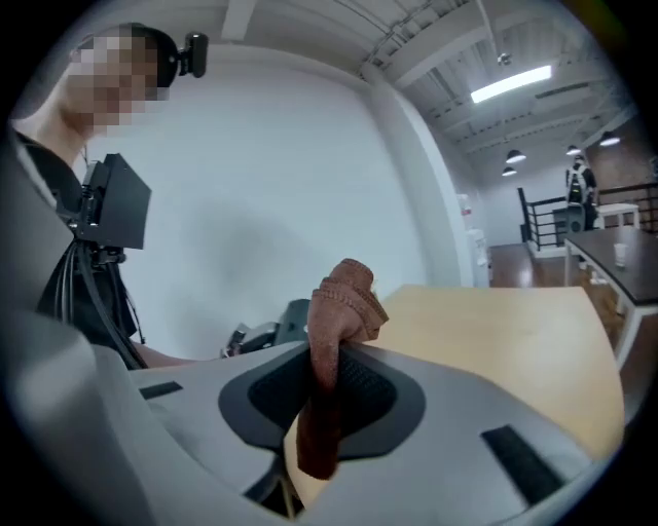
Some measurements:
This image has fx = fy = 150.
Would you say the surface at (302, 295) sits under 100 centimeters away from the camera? Yes.
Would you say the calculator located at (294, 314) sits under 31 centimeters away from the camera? Yes.
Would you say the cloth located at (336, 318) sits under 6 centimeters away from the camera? No.
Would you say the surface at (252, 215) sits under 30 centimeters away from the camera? No.
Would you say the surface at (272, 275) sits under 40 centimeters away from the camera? No.
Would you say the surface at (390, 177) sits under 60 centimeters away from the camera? No.
